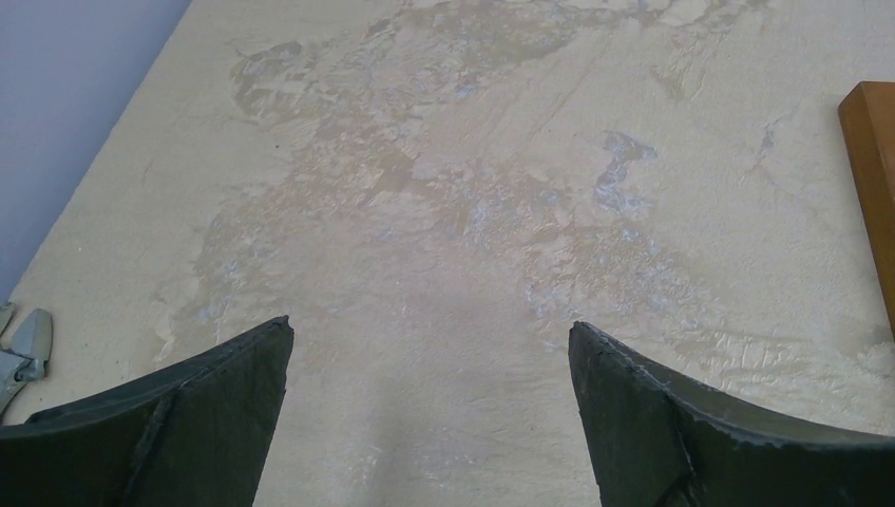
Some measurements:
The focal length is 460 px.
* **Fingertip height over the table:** 8.0 centimeters.
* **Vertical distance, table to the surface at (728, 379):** 0.0 centimeters.
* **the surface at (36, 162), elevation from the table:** 1.7 centimeters.
